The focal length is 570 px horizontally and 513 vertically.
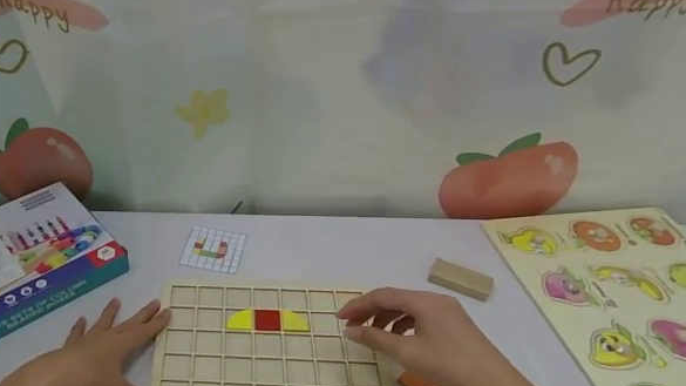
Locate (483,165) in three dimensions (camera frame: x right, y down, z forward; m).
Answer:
(0.157, -0.038, 0.740)

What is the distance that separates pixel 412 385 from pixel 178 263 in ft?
0.896

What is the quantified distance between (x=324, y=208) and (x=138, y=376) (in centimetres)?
34.5

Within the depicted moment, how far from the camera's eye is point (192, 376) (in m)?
0.535

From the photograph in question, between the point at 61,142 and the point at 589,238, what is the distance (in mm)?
641

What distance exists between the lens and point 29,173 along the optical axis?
655 mm

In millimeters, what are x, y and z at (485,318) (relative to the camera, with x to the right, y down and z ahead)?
(136, 140, 655)

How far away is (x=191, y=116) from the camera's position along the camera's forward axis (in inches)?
23.30

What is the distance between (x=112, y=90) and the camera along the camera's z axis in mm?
580

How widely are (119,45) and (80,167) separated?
0.222 meters

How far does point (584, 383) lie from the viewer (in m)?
0.611

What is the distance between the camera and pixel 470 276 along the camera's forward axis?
2.228ft

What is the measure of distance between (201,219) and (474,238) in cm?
32.4

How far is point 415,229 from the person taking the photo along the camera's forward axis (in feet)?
2.439

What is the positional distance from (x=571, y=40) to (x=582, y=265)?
0.276 m

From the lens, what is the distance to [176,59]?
1.815 ft

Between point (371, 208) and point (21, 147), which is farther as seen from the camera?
point (371, 208)

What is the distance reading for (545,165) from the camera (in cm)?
75.7

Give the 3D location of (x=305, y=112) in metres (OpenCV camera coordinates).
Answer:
(-0.042, -0.100, 0.646)
